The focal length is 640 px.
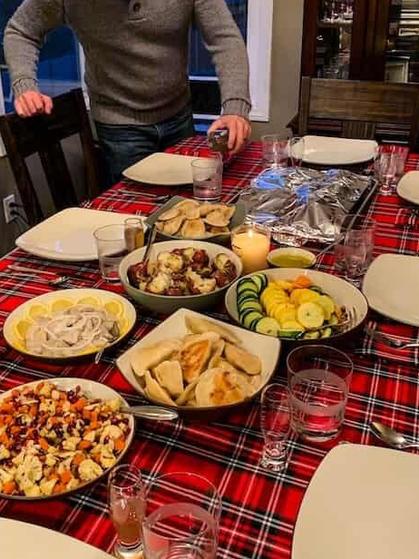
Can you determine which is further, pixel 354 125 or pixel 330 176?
pixel 354 125

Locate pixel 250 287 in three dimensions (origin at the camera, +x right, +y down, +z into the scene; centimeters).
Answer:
(8, 1, 121)

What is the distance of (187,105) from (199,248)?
4.01ft

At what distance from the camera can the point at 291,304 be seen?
116cm

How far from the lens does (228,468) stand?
0.89m

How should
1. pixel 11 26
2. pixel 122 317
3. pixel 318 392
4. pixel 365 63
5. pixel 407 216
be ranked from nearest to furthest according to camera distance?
pixel 318 392
pixel 122 317
pixel 407 216
pixel 11 26
pixel 365 63

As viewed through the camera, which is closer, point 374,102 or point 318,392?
point 318,392

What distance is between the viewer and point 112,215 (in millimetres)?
1628

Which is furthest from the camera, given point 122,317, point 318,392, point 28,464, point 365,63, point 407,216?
point 365,63

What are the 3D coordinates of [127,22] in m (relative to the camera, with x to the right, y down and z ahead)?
(-0.28, -0.87, 2.12)

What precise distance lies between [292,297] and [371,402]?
0.25m

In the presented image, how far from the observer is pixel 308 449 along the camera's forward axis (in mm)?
926

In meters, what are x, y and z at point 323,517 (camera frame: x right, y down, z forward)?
(0.13, 0.28, 0.78)

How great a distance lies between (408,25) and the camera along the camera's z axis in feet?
9.11

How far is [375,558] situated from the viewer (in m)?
0.75

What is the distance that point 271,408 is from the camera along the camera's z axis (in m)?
0.94

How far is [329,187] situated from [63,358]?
0.94m

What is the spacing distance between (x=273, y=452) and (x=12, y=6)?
8.68 ft

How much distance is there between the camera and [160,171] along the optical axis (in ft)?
6.29

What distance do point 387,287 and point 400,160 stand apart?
65 centimetres

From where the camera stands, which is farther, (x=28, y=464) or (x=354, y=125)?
(x=354, y=125)

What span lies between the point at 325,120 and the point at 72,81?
1.70 m

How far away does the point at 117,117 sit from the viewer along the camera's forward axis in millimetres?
2300
